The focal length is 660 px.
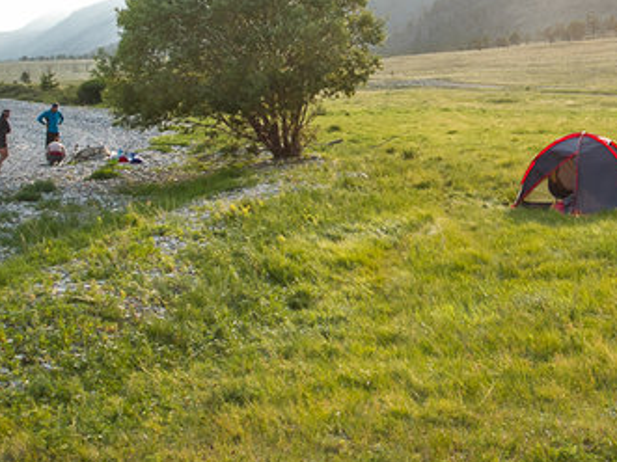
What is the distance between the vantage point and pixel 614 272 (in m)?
10.7

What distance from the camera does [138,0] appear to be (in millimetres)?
23276

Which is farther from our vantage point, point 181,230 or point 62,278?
point 181,230

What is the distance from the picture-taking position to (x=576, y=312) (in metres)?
9.25

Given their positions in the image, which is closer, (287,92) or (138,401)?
(138,401)

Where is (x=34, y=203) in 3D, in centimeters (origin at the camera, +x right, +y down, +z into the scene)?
(-771, -95, 2193)

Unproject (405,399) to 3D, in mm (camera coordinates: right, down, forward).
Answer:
(1114, 1844, 7510)

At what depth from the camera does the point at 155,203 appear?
19224mm

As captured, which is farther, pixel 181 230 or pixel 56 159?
pixel 56 159

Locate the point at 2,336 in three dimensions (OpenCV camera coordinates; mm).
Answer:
(-3822, 1295, 10099)

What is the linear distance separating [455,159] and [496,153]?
1.75m

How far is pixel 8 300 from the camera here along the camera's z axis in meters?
11.2

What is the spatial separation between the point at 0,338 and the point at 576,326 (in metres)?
7.63

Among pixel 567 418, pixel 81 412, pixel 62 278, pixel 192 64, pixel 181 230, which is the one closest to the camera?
pixel 567 418

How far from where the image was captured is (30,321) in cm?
1057

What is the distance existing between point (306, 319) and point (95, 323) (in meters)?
2.89

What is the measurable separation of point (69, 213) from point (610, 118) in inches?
1089

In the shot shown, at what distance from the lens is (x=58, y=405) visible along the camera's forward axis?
28.7ft

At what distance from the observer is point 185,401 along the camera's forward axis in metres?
8.45

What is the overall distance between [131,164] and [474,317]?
22.8 meters

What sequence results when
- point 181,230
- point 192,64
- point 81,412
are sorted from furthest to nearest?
1. point 192,64
2. point 181,230
3. point 81,412

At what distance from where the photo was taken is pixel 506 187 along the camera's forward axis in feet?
61.4

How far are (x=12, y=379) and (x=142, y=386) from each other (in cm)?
159
